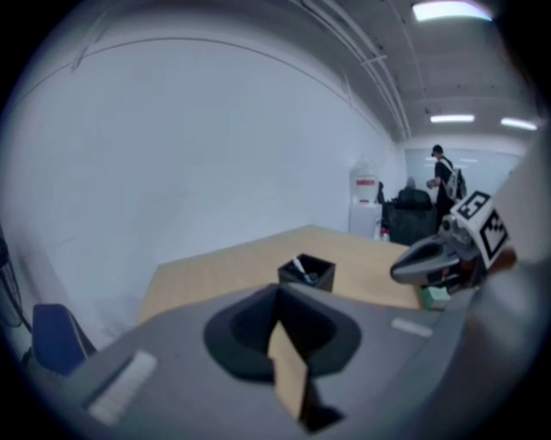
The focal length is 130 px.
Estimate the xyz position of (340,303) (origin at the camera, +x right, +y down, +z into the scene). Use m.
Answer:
(0.036, 0.047, 0.062)

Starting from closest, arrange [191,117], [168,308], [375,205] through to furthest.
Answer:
[168,308], [191,117], [375,205]

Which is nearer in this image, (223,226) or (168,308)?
(168,308)

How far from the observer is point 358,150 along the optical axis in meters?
1.341

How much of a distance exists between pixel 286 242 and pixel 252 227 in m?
0.210

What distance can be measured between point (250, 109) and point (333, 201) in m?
0.972

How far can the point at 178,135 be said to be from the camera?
0.445 meters

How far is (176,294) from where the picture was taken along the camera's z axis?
1.025 feet

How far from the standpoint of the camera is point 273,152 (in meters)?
0.731

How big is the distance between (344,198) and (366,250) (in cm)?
87.4

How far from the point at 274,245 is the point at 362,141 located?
1.846 metres

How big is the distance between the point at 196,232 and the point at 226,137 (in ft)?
1.644

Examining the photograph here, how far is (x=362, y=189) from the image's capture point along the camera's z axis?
46.05 inches

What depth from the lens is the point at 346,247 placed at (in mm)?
559

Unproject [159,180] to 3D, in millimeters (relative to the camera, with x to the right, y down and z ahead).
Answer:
(-509, -173, 442)

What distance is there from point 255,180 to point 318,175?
0.543 meters

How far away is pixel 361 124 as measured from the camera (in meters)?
1.371

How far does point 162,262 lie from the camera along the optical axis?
48.9 cm

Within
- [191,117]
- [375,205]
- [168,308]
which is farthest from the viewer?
[375,205]

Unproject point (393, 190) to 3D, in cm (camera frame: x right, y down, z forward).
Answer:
(292.6, -75.4, 256.8)

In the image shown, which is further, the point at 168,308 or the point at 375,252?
the point at 375,252

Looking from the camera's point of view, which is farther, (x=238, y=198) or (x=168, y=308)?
(x=238, y=198)

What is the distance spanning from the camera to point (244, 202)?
0.682 meters
